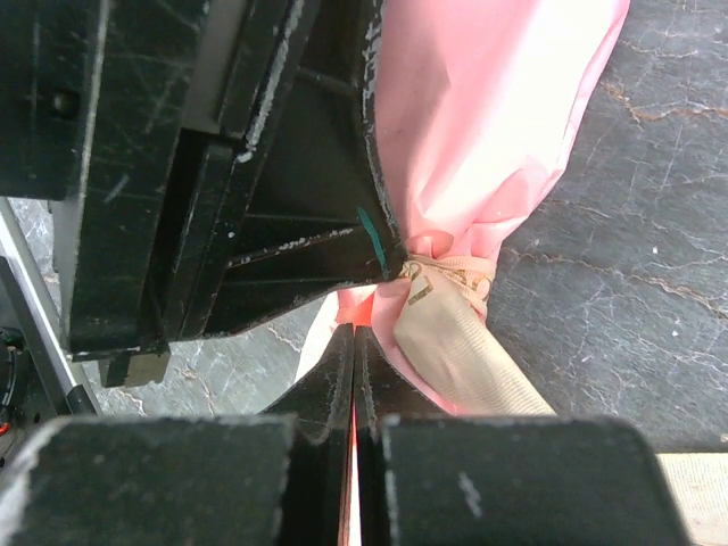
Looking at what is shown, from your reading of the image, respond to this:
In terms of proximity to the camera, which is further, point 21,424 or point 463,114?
point 21,424

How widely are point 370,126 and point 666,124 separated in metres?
0.132

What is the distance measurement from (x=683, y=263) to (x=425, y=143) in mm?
101

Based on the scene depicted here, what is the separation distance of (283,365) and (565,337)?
0.124 metres

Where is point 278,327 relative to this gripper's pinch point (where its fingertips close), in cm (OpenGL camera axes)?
(-3.9, -0.5, -6.9)

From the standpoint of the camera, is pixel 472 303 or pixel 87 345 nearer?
pixel 87 345

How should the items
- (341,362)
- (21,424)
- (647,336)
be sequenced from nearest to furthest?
(341,362) → (647,336) → (21,424)

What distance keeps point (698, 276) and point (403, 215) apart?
10.3 cm

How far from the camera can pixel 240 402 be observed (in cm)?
21.9

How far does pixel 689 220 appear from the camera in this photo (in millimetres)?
152

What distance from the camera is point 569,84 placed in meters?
0.135

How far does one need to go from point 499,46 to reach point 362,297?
83 mm

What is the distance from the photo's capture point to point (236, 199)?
0.258 feet

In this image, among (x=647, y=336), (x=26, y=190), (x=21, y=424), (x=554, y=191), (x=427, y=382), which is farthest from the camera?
(x=21, y=424)

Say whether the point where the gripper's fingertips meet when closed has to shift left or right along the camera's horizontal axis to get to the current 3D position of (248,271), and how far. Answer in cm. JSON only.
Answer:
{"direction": "left", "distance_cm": 2.6}

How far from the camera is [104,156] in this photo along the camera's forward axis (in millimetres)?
56

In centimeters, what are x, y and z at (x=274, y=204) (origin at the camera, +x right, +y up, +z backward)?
(-1.9, 1.6, -10.0)

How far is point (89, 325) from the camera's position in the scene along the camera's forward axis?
0.074 metres

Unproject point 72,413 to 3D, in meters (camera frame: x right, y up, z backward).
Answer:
(-0.177, -0.085, -0.270)

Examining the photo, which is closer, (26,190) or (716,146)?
(26,190)

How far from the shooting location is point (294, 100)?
3.23 inches

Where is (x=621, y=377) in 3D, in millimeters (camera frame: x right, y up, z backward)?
(90, -35, -152)

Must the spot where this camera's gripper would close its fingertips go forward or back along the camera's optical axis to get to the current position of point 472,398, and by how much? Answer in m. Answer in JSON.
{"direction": "back", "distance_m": 0.025}

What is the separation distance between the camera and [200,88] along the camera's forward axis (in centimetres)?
6.2

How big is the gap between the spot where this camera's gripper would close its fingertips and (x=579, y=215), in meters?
0.097

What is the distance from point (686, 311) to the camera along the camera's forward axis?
0.484ft

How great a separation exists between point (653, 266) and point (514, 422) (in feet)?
0.494
